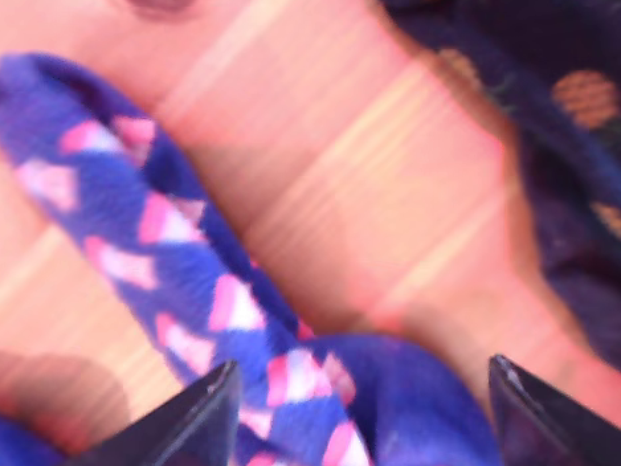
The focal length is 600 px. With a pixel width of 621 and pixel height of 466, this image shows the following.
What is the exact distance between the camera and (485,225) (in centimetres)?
18.4

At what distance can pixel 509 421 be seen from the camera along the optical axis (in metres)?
0.116

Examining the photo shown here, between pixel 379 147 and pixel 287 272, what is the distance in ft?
0.162

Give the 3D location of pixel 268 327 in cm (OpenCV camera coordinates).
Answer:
(-1.2, 2.6, 16.7)

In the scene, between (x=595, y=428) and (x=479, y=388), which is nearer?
(x=595, y=428)

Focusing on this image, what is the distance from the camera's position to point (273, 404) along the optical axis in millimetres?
168

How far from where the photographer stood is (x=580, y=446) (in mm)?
88

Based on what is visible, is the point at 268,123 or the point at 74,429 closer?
the point at 268,123

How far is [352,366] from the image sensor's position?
182 mm

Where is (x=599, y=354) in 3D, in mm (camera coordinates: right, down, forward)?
(84, 35, 169)

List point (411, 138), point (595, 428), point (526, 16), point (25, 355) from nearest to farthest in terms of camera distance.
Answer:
point (595, 428) < point (526, 16) < point (411, 138) < point (25, 355)

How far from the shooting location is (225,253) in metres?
0.181

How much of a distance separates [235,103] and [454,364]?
10.9 cm

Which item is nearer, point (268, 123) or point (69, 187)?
point (69, 187)

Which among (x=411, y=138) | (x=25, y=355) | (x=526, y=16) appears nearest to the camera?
(x=526, y=16)

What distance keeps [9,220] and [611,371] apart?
0.201 meters

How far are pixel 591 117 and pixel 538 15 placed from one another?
0.094ft

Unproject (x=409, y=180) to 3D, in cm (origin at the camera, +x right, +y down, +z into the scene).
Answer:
(3.1, -1.6, 18.4)

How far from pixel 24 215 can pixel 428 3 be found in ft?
0.468

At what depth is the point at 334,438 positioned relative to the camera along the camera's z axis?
0.565 feet

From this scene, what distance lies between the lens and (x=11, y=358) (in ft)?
0.695

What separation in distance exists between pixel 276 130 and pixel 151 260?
0.059 meters

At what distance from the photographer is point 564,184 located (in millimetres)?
155
